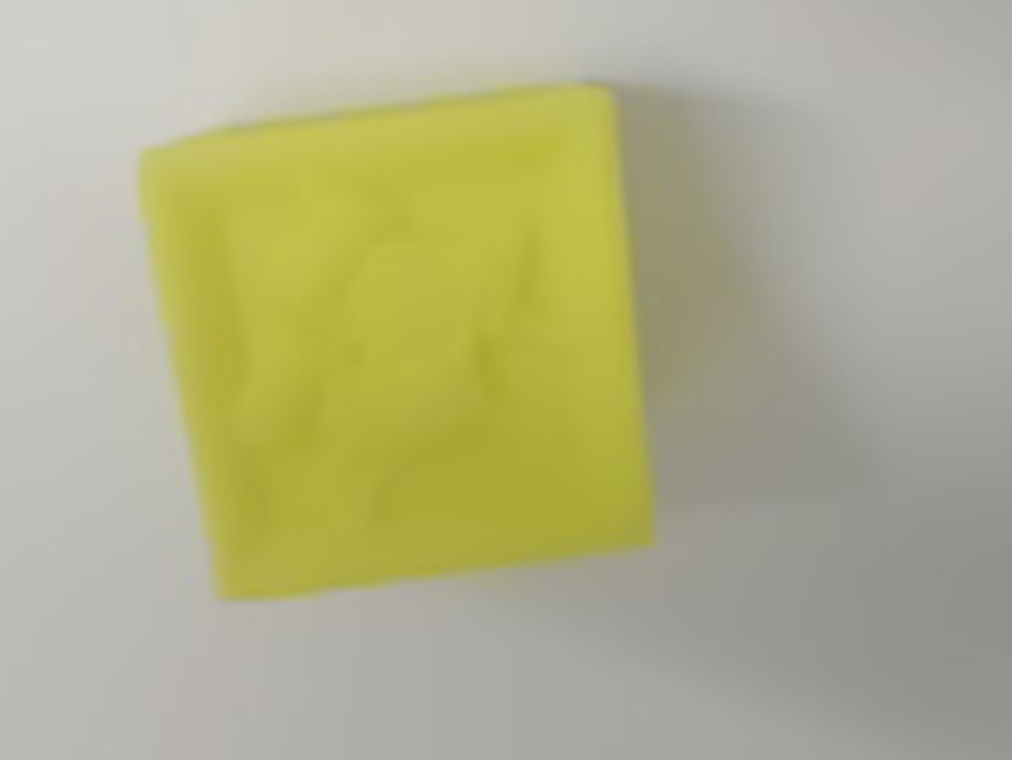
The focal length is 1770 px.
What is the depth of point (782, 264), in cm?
25.6
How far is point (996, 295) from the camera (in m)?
0.256
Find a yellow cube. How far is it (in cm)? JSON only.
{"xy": [397, 299], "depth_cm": 20.7}
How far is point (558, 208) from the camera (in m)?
0.204
